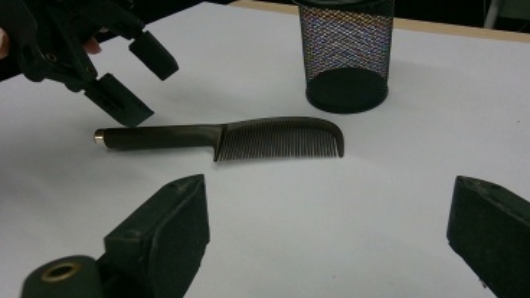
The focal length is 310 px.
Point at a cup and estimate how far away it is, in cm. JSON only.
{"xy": [346, 25], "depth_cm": 23.9}
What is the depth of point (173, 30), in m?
0.51
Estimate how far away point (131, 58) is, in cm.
44.7
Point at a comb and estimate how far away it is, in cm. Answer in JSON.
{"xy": [272, 137], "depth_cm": 27.4}
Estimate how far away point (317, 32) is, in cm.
25.0
